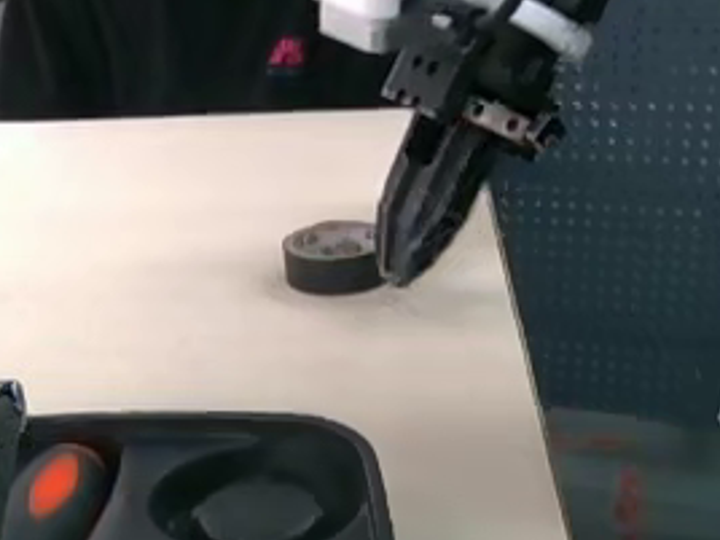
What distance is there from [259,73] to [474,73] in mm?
585

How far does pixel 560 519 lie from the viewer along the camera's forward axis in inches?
12.13

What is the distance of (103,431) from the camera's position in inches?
12.18

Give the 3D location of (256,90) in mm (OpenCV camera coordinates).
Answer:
(-95, -159, 970)

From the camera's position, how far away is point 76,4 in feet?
3.18

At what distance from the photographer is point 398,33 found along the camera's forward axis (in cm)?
40.9

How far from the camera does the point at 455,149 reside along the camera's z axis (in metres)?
0.44

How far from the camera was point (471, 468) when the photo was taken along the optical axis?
0.34 m

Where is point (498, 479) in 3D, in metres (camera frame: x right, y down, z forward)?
(0.042, 0.065, 0.329)

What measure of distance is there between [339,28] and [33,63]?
0.64 meters

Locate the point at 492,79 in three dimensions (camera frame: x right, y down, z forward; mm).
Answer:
(48, -70, 408)

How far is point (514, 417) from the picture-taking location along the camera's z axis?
1.197 ft

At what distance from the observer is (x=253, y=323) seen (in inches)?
17.52

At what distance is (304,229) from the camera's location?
20.23 inches
